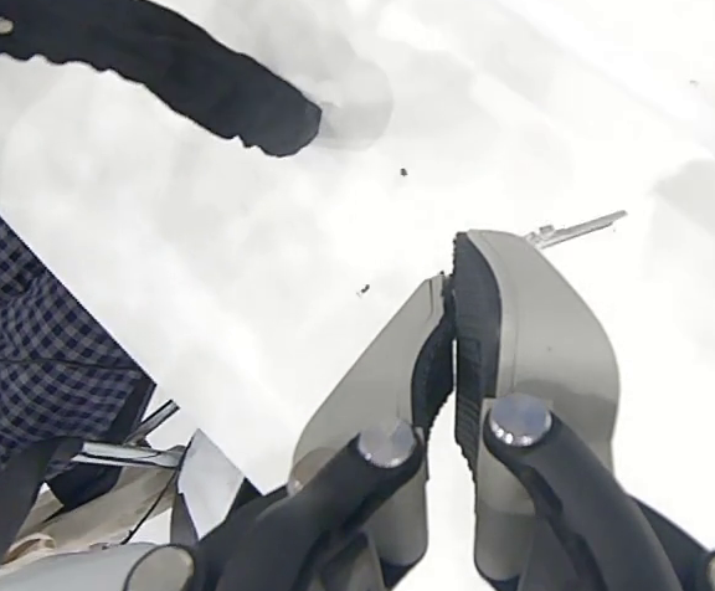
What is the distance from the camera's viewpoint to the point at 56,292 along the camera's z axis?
74.5 cm

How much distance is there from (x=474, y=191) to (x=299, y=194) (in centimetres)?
13.3

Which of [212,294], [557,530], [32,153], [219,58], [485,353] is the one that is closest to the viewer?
[557,530]

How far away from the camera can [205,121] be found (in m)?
0.284

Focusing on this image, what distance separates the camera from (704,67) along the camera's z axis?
22.1cm

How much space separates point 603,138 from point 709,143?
67mm

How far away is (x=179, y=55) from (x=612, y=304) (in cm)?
23.5

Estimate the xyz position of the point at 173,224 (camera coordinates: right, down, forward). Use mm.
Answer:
(-149, -57, 502)

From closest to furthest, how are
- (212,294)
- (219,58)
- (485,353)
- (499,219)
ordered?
(485,353) → (219,58) → (499,219) → (212,294)

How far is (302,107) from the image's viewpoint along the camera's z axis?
0.317 m

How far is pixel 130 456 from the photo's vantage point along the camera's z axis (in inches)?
36.17

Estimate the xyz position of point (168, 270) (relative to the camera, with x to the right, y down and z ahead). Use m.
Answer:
(-0.156, -0.021, 0.516)

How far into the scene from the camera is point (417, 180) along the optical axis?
356 mm

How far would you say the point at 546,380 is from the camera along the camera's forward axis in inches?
3.68

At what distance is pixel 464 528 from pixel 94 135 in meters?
0.438

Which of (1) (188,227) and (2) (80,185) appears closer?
(1) (188,227)

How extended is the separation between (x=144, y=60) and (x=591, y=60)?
0.614 feet

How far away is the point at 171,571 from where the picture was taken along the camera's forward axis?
77 mm

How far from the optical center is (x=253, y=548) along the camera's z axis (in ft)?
0.245

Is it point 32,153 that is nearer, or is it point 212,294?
point 212,294

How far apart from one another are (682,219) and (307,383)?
283 millimetres

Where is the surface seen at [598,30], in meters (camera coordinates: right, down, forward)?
(0.102, -0.117, 0.242)

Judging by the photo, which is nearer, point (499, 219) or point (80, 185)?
point (499, 219)
